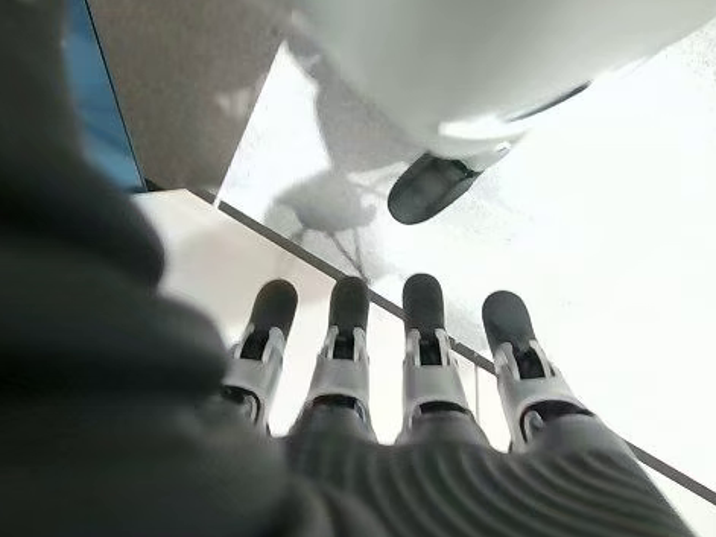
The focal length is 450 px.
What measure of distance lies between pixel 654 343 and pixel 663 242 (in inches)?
5.01

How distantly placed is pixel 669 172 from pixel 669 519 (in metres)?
0.573

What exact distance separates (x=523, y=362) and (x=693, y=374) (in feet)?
1.998

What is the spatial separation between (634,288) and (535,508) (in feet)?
1.933

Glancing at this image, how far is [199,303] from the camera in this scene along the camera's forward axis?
37.4 centimetres

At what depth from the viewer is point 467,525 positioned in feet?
0.195

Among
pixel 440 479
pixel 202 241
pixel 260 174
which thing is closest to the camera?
pixel 440 479

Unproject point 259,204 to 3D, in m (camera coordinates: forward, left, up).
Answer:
(0.645, 0.141, 0.091)

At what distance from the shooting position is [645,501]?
0.064 metres

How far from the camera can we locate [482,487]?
0.211 feet

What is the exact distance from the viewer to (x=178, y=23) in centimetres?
60.8

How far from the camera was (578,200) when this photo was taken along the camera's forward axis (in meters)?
0.554

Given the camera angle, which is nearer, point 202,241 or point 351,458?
point 351,458

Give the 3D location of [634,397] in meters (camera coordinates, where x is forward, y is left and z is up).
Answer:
(0.586, -0.362, -0.169)

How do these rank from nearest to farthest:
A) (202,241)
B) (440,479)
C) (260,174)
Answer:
(440,479) → (202,241) → (260,174)

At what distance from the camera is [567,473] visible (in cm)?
6.8

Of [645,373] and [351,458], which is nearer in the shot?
[351,458]

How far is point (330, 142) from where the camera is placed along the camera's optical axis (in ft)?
1.979

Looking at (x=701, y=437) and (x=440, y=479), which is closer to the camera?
(x=440, y=479)

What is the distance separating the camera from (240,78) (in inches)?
23.86

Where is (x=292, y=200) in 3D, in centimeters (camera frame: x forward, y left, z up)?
(63.3, 9.1, 9.5)

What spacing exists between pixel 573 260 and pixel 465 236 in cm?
13.5

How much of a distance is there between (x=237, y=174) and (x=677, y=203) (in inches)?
21.61
